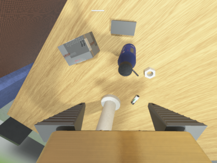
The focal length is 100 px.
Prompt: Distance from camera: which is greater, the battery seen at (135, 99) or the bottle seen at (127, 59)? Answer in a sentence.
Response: In this photo, of the battery seen at (135, 99) and the bottle seen at (127, 59), the more distant one is the battery.

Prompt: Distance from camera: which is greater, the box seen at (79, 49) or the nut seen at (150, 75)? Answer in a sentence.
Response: In this photo, of the box seen at (79, 49) and the nut seen at (150, 75), the more distant one is the nut.

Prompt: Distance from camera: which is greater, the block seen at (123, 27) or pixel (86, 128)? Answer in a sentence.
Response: In this photo, of the block seen at (123, 27) and pixel (86, 128), the more distant one is pixel (86, 128).

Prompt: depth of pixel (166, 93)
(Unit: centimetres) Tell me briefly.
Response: Along the camera's viewing axis, pixel (166, 93) is 38.2 centimetres out.

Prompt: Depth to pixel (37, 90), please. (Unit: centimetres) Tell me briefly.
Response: Pixel (37, 90) appears at a camera distance of 55.0 centimetres.

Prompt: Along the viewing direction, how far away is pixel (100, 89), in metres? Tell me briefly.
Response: Pixel (100, 89) is at a depth of 0.443 metres.

